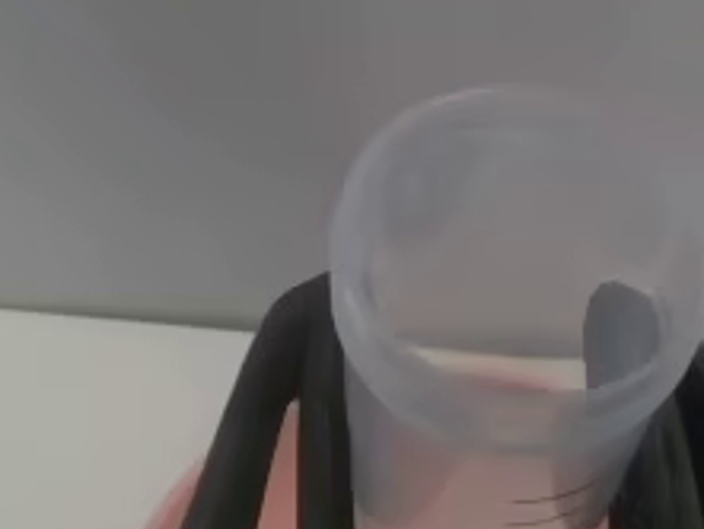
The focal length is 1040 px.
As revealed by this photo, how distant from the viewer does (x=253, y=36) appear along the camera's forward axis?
0.873 feet

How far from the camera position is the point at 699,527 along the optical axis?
0.088 metres

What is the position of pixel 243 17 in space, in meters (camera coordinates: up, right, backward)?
(0.060, -0.026, -0.261)

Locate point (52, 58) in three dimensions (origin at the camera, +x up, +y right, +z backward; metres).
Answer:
(0.053, -0.078, -0.278)

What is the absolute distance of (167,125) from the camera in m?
0.292

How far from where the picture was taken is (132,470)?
32.4 cm

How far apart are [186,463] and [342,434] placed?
0.233 meters

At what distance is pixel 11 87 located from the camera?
11.32 inches

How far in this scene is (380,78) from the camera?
271 millimetres

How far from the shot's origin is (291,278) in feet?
1.107

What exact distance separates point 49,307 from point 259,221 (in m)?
0.094

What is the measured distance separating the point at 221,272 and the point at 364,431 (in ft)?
0.783

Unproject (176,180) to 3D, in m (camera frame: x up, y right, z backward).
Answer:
(0.024, -0.051, -0.307)

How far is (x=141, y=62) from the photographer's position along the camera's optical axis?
275mm

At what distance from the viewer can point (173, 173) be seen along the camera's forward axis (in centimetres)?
30.6
